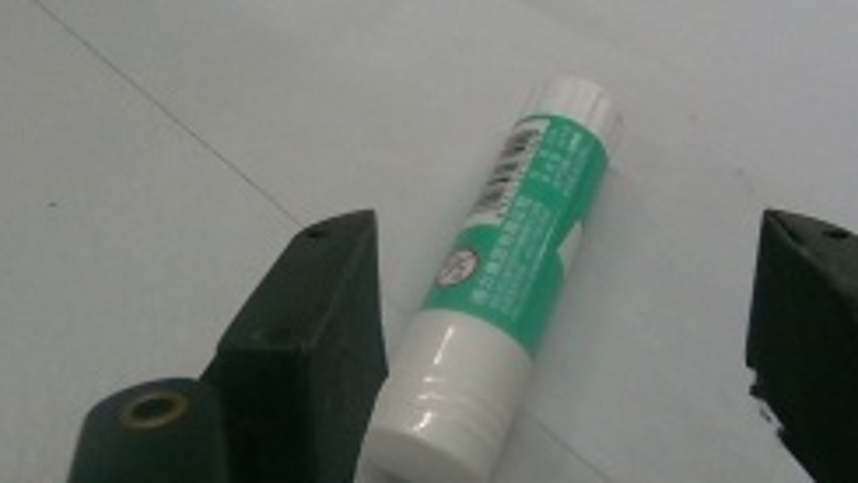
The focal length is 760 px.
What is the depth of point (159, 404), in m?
0.069
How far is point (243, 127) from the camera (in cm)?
20.7
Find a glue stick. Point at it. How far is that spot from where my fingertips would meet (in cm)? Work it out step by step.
Where the fingertips would meet: pixel (559, 271), depth ~ 11.2 cm
Glue stick: pixel (467, 348), depth ~ 13.9 cm
Ahead = object depth - fingertip depth = 13.9 - 11.2 = 2.7 cm
Right of the fingertips ~ -1.5 cm
Down from the fingertips ~ 1.6 cm
Total distance = sqrt(ahead**2 + right**2 + down**2) = sqrt(2.7**2 + (-1.5)**2 + 1.6**2) = 3.5 cm
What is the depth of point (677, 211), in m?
0.190
